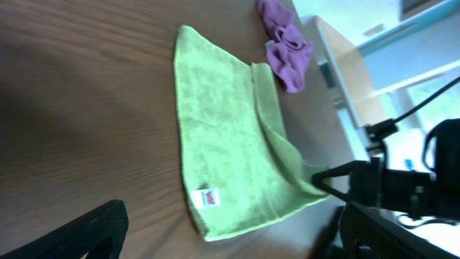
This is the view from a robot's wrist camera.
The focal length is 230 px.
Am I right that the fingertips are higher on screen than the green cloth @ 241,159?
no
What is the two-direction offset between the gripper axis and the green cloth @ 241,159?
0.017 metres right; 0.131 metres down
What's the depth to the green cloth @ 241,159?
approx. 0.368 metres
